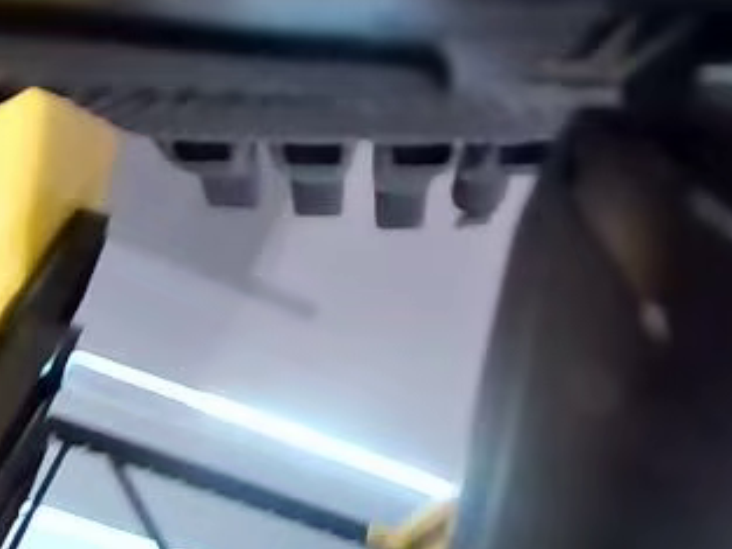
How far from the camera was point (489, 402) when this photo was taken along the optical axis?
69 mm

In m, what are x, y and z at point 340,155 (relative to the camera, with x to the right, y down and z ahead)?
(-0.004, -0.018, 0.107)

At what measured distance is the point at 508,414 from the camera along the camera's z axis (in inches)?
2.51

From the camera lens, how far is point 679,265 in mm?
49

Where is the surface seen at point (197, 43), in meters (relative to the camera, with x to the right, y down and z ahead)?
(-0.013, -0.018, 0.054)

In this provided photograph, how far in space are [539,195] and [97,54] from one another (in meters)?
0.04

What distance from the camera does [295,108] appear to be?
0.07 meters

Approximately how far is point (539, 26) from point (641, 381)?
2.8 cm

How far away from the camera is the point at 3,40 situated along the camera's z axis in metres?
0.06

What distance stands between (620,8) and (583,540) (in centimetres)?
4.1

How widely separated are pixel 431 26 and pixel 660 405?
0.107 ft

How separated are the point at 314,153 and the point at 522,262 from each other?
50 millimetres

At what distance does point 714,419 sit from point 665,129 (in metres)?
0.02

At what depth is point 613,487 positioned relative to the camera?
0.05m

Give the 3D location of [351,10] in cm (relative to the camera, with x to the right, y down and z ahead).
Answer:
(-0.1, -2.0, 5.2)

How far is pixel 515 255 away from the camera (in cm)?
6.5

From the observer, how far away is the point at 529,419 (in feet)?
0.20

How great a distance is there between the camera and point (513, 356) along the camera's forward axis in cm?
6.3
